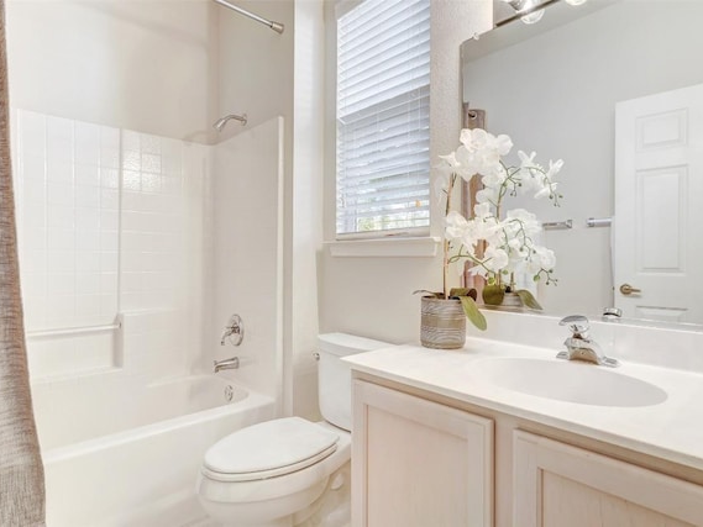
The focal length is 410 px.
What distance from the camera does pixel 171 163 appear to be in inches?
90.7

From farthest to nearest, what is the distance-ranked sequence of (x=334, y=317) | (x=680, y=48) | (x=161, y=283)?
(x=161, y=283) → (x=334, y=317) → (x=680, y=48)

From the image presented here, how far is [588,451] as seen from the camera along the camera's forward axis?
2.13 feet

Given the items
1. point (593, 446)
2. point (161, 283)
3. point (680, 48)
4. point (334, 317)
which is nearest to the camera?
point (593, 446)

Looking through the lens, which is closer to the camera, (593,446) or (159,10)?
(593,446)

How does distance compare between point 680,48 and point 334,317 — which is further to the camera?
point 334,317

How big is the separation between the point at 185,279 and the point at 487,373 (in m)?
1.83

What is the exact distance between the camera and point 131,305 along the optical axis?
2.17 m

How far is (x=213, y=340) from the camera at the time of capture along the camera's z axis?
241cm

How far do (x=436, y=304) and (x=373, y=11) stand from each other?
128 centimetres

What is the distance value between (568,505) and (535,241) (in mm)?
748

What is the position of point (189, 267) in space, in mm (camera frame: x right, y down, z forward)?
(-911, 21, 2362)

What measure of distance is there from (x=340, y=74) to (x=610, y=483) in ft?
5.74

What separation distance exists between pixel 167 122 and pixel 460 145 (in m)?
1.72

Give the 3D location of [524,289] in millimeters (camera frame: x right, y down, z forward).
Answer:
(535, 80, 1245)

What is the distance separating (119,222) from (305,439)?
1493 millimetres

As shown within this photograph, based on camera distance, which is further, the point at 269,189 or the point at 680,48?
the point at 269,189

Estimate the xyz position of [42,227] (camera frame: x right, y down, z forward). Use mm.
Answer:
(-1394, -162, 1921)

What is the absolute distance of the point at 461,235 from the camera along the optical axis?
1.14 metres

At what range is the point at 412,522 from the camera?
906mm

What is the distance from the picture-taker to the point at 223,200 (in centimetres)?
236

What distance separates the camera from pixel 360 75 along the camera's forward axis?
5.76 ft

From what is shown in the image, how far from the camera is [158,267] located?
7.39 ft
